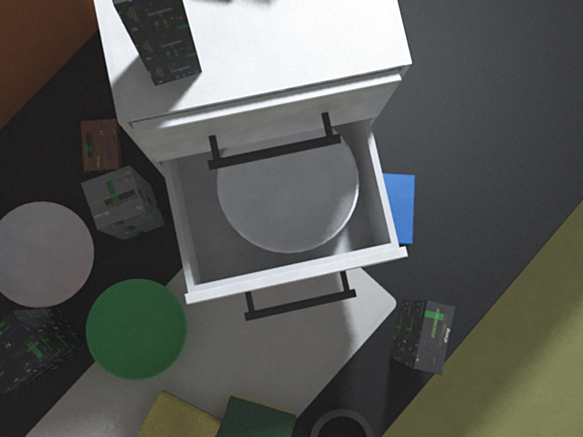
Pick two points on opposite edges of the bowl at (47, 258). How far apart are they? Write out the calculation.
True span ≈ 16.0 cm
Endpoints: (47, 202), (47, 306)
Apparent span = 306 - 202 = 104 px
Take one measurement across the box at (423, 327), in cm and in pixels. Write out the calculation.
True span ≈ 9.2 cm
Endpoints: (415, 368), (429, 301)
Apparent span = √((429 - 415)² + (368 - 301)²) = 68 px
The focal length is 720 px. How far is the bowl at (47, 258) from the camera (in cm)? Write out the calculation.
Depth = focal length × true span / apparent span = 720 × 16.0 / 104 = 110.8 cm
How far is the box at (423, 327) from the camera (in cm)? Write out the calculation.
Depth = focal length × true span / apparent span = 720 × 9.2 / 68 = 97.4 cm
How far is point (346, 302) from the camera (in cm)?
114.2
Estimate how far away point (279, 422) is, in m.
1.090
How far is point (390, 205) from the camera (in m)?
1.125
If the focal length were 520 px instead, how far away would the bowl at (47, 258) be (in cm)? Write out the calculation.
Depth = focal length × true span / apparent span = 520 × 16.0 / 104 = 80.0 cm
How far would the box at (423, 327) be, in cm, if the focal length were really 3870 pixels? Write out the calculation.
Depth = focal length × true span / apparent span = 3870 × 9.2 / 68 = 523.6 cm
